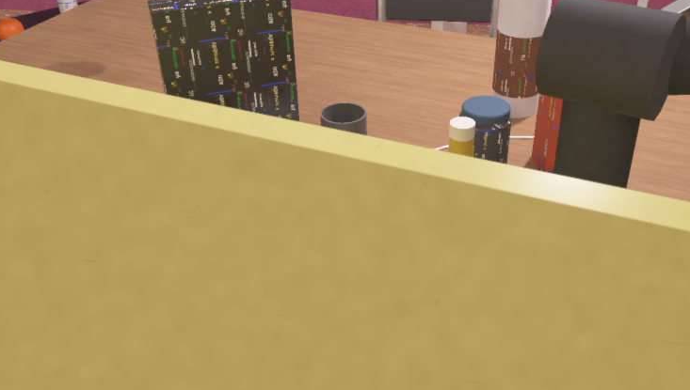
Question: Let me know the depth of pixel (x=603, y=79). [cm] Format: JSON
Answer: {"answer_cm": 65.1}

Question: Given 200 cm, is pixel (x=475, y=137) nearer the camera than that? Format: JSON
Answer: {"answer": true}

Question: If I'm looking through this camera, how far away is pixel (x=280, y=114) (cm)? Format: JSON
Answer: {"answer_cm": 113.0}

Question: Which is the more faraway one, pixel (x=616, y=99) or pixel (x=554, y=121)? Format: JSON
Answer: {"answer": "pixel (x=554, y=121)"}

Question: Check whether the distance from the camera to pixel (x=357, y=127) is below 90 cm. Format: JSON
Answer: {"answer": false}

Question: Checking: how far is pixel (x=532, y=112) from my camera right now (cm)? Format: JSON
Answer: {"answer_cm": 137.4}

